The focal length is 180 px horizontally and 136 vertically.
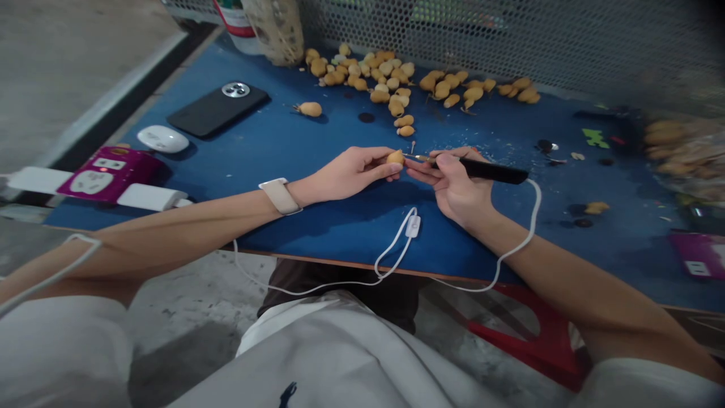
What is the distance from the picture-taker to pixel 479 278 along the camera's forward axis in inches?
10.40

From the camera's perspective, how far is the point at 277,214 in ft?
0.708

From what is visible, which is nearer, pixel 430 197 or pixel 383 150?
pixel 383 150

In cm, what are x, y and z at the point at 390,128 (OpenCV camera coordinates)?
(5.8, -19.4, 33.2)

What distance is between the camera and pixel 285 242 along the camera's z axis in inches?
9.67

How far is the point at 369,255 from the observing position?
0.834ft

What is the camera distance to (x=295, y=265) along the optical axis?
0.441 meters

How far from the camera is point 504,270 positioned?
269 millimetres

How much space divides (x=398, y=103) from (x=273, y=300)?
0.636m

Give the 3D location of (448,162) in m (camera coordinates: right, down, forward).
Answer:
(0.102, -0.067, 0.203)

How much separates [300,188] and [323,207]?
0.060 metres

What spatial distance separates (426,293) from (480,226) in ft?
3.381

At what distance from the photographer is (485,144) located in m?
0.350

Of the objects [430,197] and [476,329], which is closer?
[430,197]

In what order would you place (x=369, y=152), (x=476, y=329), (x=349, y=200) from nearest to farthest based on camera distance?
(x=369, y=152) → (x=349, y=200) → (x=476, y=329)

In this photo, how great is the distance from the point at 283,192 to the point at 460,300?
4.303ft

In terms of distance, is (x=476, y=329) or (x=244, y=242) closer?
(x=244, y=242)

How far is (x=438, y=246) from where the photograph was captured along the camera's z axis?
10.44 inches

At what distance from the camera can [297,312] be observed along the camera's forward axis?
1.313 ft

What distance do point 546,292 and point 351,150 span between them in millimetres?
355

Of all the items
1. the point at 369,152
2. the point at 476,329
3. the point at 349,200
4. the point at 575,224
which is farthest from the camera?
the point at 476,329

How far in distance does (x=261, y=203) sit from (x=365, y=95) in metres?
0.358

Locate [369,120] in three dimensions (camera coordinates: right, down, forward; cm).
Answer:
(1.9, -21.7, 33.4)
